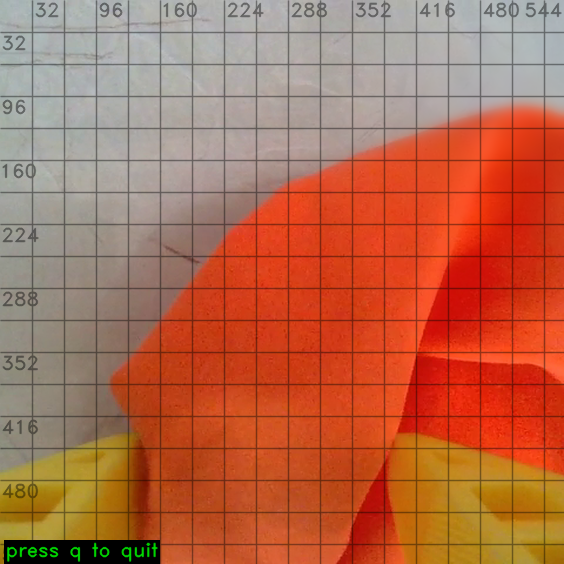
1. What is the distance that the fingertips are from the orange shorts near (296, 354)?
2.6 centimeters
